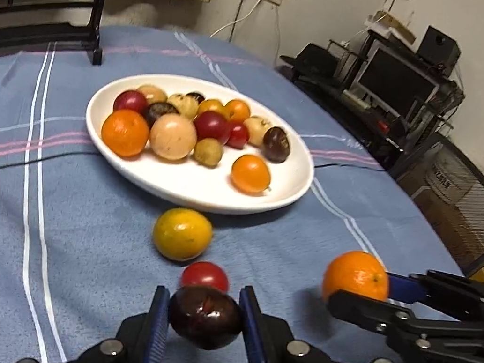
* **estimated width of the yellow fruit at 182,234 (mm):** 40
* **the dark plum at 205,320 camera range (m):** 0.102
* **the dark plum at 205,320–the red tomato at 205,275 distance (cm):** 7.8
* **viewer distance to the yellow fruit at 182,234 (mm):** 194
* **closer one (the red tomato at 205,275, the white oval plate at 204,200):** red tomato
